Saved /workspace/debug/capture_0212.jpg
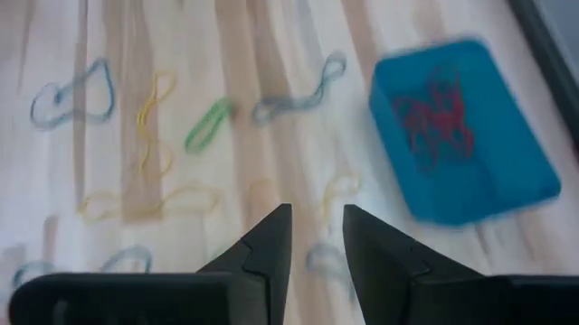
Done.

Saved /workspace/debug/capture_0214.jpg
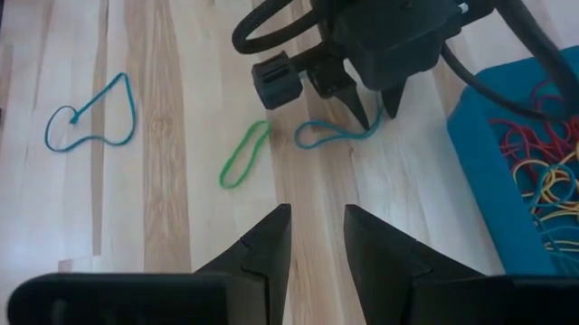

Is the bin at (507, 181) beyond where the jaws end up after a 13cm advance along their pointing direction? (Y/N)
N
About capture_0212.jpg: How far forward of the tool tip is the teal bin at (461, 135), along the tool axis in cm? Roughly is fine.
24cm
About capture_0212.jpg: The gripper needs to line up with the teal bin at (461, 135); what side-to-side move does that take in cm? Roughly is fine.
right 19cm
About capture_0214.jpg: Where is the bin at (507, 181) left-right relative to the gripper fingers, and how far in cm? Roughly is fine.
right 15cm
